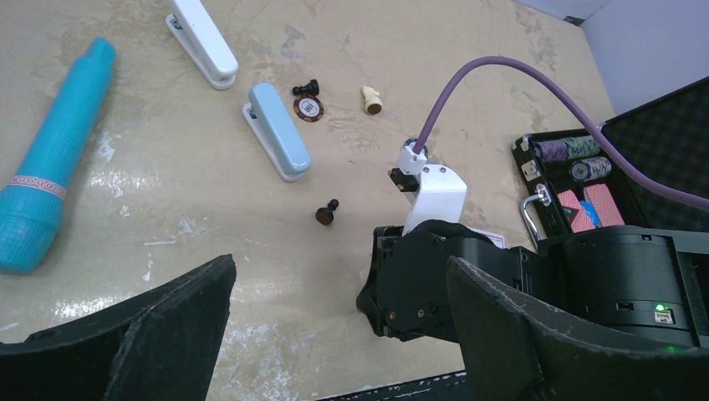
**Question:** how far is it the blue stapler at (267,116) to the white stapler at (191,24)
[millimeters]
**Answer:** 126

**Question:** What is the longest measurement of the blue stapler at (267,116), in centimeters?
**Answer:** 10.4

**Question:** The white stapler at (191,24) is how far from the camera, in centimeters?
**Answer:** 37.4

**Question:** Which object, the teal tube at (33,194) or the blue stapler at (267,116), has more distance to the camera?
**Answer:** blue stapler

